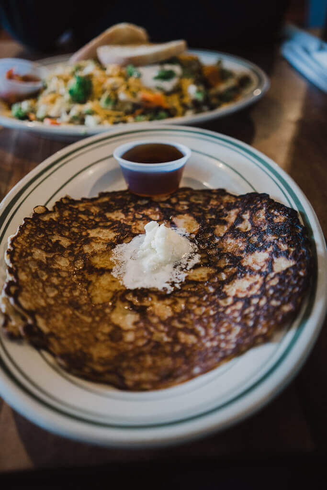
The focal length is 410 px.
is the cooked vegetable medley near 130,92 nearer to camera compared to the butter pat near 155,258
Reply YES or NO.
NO
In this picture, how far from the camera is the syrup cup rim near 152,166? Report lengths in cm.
33.7 centimeters
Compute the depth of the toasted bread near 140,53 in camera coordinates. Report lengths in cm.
50.8 centimeters
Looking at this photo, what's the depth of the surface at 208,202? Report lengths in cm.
34.0 centimeters
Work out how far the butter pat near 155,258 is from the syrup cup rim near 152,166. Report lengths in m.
0.089 meters
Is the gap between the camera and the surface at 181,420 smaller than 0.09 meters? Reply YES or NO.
NO
